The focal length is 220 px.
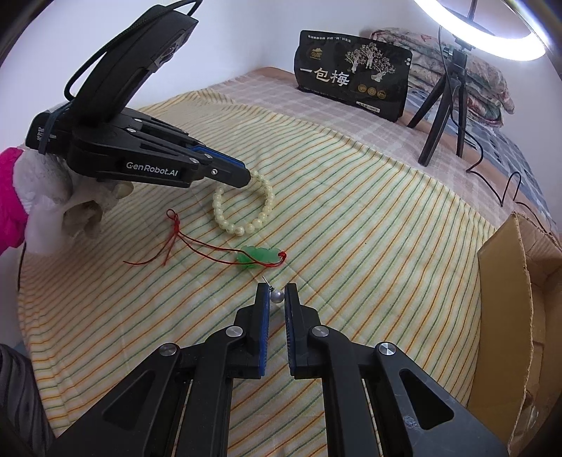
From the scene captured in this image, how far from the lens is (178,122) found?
287mm

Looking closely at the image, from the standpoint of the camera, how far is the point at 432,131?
8.74 inches

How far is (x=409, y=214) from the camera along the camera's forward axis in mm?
175

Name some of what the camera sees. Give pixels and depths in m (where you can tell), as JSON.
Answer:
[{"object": "ring light", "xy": [492, 31]}, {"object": "small grey pearl earring", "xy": [277, 297], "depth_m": 0.124}]

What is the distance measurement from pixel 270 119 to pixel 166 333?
29.0 cm

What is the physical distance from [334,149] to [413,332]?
0.681ft

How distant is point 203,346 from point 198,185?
0.545ft

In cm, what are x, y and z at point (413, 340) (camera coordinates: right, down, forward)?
(9.1, 7.1, 10.9)

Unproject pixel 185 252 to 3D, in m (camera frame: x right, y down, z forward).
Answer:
(-0.069, 0.014, 0.154)

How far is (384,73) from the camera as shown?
0.872 feet

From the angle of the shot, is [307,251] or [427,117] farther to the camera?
[427,117]

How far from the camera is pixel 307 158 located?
8.68 inches

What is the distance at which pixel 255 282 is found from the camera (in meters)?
0.140

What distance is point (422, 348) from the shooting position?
10.5 centimetres

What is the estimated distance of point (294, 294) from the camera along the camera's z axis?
0.344 feet

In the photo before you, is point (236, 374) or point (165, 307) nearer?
point (236, 374)

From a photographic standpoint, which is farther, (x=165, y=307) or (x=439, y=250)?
(x=439, y=250)

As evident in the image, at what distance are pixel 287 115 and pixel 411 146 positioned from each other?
0.197m
